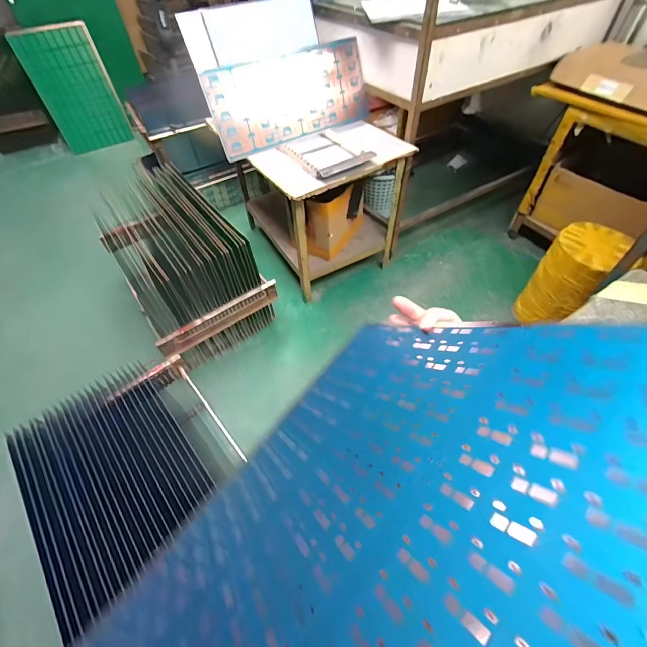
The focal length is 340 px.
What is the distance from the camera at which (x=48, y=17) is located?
1.81 m

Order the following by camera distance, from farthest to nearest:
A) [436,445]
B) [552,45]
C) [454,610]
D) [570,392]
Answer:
[552,45], [436,445], [570,392], [454,610]

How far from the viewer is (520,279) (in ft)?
4.47

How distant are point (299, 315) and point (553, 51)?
4.127ft

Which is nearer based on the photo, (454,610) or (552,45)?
(454,610)

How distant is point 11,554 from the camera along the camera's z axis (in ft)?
2.78

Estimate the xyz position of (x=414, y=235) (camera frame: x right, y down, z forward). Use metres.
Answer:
(0.425, -0.411, 1.575)

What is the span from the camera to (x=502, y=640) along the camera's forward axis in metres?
0.12

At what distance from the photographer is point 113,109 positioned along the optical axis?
2.07 meters

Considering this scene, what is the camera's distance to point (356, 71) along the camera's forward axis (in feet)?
3.56

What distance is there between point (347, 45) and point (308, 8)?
0.535 ft

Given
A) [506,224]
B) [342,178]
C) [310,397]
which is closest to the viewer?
[310,397]

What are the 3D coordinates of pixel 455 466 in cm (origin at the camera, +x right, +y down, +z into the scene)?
(7.2, 7.8, 18.7)

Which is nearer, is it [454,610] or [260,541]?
[454,610]

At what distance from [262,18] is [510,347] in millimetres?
1289

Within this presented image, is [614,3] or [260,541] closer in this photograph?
[260,541]

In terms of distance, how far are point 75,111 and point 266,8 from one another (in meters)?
1.60

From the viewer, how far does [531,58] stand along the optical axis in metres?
1.12

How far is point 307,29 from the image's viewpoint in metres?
1.09

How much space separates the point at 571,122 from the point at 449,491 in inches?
56.07

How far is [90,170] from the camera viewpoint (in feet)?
6.54

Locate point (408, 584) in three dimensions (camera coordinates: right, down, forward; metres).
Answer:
(0.039, 0.121, 0.158)

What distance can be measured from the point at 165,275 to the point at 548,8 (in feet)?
4.47
